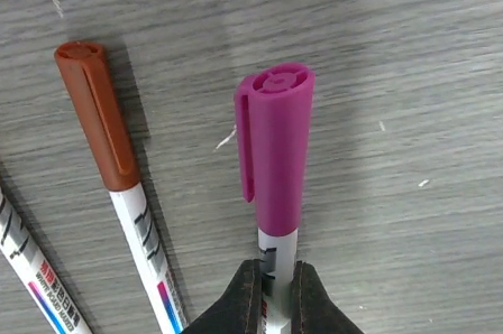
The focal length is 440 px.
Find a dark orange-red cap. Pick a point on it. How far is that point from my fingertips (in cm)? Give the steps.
Where the fingertips would meet: pixel (273, 270), depth ≈ 14.9 cm
Dark orange-red cap: pixel (81, 61), depth ≈ 11.2 cm
Ahead = object depth - fingertip depth = 11.2 - 14.9 = -3.7 cm
Right of the fingertips ≈ -4.9 cm
Down from the fingertips ≈ -5.8 cm
Distance = √(ahead² + right² + down²) = √((-3.7)² + (-4.9)² + (-5.8)²) = 8.4 cm
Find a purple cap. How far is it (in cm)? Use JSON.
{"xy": [273, 100], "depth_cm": 7.9}
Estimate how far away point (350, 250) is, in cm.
15.6
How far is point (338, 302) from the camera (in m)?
0.17
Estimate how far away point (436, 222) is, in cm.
14.9
